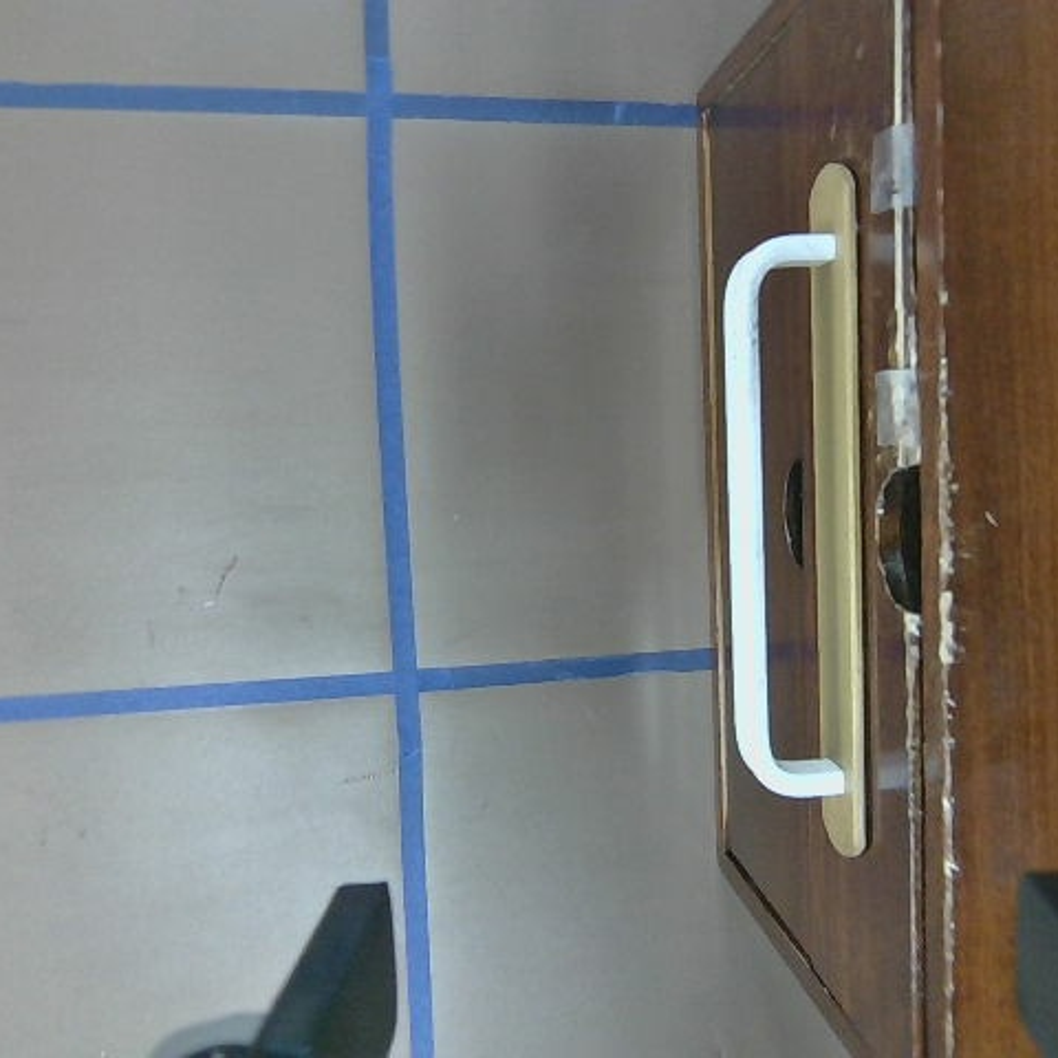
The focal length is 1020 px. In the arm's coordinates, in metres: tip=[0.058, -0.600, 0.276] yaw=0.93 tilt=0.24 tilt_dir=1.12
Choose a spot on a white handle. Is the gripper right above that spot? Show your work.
White handle: at (821, 776)
Where the gripper would land: (497, 624)
Gap right in the picture ≈ 0.076 m
Gap up in the picture ≈ -0.025 m
Picture right, in the arm's axes = (cos(yaw), sin(yaw)) = (cos(0.93), sin(0.93)) = (0.598, 0.802)
Picture up, in the arm's axes = (-sin(yaw), cos(yaw)) = (-0.802, 0.598)
Move = gap right · picture right + gap up · picture up = 0.076 · (0.598, 0.802) + (-0.025) · (-0.802, 0.598) = (0.065, 0.046) m
Target = tip + move = (0.058, -0.600) + (0.065, 0.046) = (0.123, -0.554) m
Length of the move = √(0.065² + 0.046²) = 0.080 m
Lined up (within 0.02 m)? 0.080 ≥ 0.02, so no
